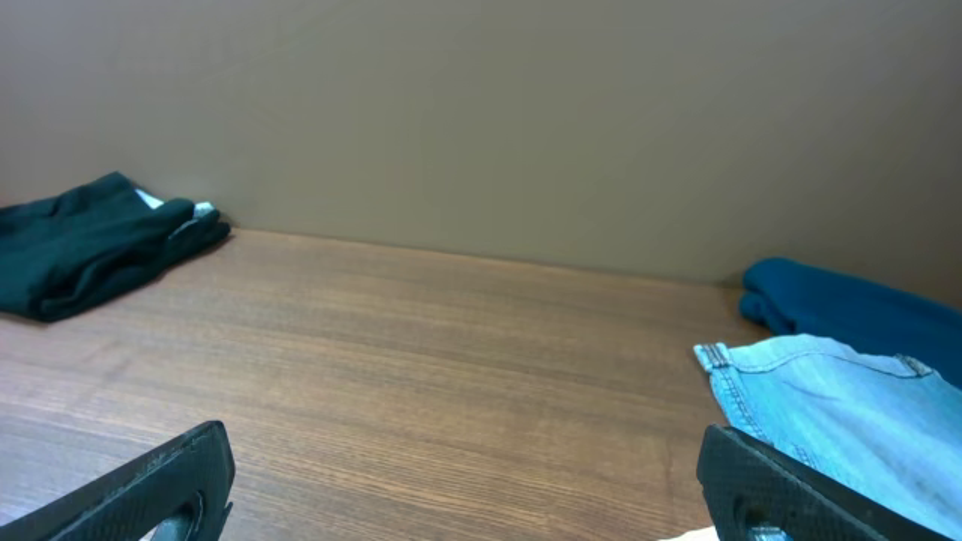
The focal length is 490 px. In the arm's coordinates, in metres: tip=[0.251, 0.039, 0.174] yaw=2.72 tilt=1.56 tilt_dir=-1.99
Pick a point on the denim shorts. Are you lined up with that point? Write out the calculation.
Denim shorts: at (857, 412)
Spot straight below the gripper: below the image
Offset right in the image ≈ 0.291 m
Offset up in the image ≈ 0.214 m
Image right, in the arm's axes = (cos(yaw), sin(yaw)) = (cos(2.72), sin(2.72)) = (-0.912, 0.409)
Image up, in the arm's axes = (-sin(yaw), cos(yaw)) = (-0.409, -0.912)
Move = offset right × image right + offset up × image up = 0.291 × (-0.912, 0.409) + 0.214 × (-0.409, -0.912) = (-0.353, -0.076) m
Target = tip + move = (0.251, 0.039) + (-0.353, -0.076) = (-0.102, -0.037) m
Distance to move = √((-0.353)² + (-0.076)²) = 0.361 m
Lined up (within 0.02 m)? 0.361 ≥ 0.02, so no
